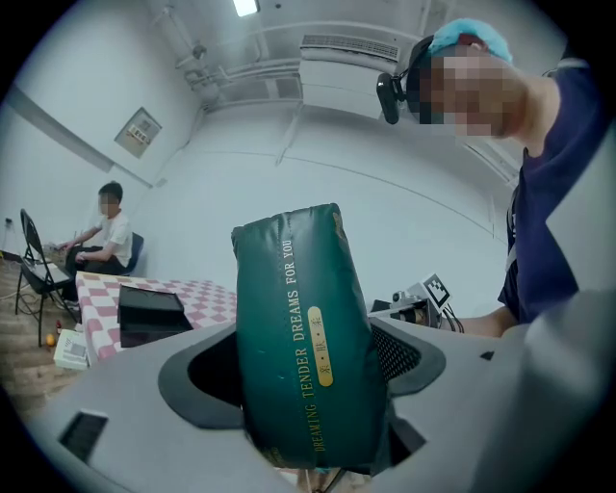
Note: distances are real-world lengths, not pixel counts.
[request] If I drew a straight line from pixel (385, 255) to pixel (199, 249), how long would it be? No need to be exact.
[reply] Best guess: 166 centimetres.
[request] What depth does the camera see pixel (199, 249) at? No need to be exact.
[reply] 121 centimetres from the camera.
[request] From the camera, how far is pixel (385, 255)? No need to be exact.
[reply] Maybe 107 centimetres.
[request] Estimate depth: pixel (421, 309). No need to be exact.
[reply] I'd estimate 20 centimetres.
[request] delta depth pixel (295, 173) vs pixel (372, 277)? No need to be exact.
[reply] 23 centimetres behind.
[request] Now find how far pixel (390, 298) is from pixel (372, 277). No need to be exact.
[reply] It's about 22 centimetres.
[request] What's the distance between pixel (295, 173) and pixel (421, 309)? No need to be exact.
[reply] They're about 138 centimetres apart.
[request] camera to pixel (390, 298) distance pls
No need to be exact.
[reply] 100 centimetres from the camera.
